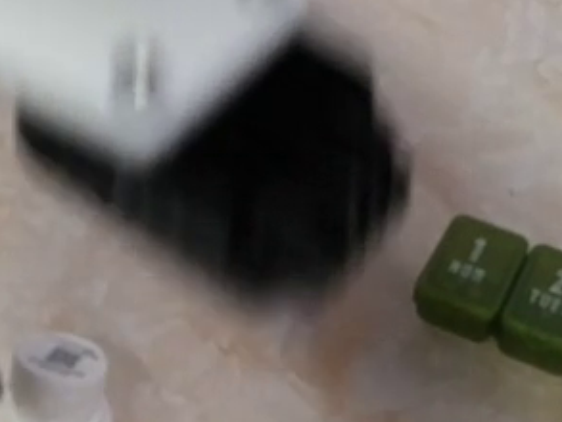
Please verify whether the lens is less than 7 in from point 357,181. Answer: yes
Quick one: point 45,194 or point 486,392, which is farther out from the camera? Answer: Point 45,194, it's more distant.
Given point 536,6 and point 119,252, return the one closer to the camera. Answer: Point 119,252.
